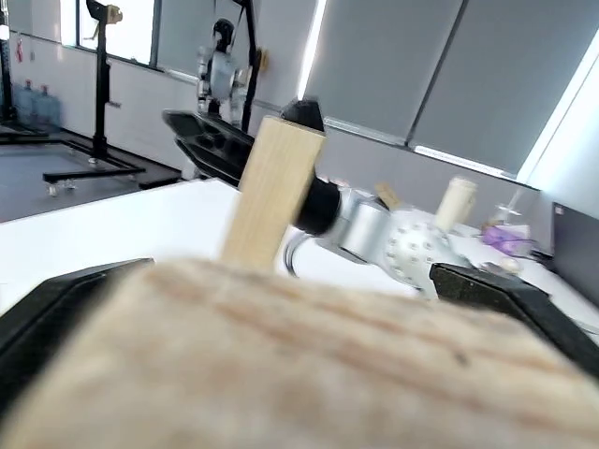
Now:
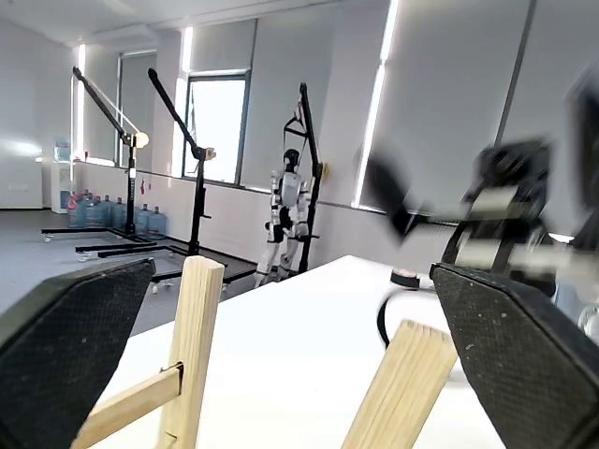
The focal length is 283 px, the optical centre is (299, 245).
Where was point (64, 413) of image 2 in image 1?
on the gripper
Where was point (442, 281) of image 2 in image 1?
on the gripper
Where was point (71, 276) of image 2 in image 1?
on the gripper
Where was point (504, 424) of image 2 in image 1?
on the gripper
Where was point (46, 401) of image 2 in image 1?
on the gripper
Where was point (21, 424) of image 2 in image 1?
on the gripper
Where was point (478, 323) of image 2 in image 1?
on the gripper
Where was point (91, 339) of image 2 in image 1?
on the gripper
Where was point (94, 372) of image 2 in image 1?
on the gripper
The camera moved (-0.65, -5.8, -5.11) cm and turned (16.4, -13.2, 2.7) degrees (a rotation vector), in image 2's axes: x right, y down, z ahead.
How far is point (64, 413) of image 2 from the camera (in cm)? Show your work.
Match in image 1: it moves with the camera, so can't triangulate
Depth ≈ 5.8 cm
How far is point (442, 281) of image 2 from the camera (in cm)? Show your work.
Match in image 1: it moves with the camera, so can't triangulate
Depth ≈ 9.2 cm
